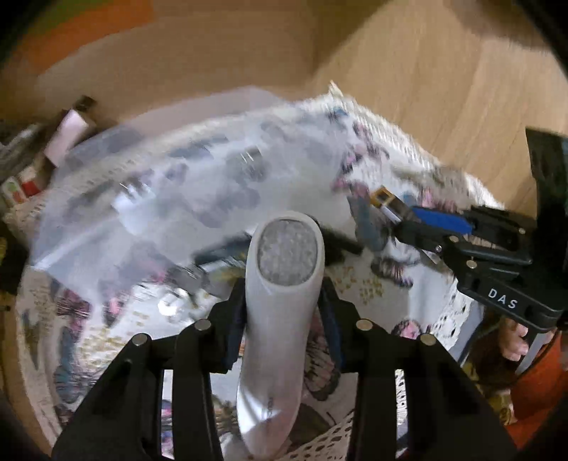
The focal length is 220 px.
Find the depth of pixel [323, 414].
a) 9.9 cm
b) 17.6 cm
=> a)
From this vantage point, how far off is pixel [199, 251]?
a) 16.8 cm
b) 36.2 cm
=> a)
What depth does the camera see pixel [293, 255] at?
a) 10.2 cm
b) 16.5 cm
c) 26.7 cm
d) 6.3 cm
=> a)
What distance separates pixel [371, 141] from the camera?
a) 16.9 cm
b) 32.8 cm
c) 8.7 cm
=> b)
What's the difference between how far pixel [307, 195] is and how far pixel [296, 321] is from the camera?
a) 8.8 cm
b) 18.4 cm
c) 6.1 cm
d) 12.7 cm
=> d)
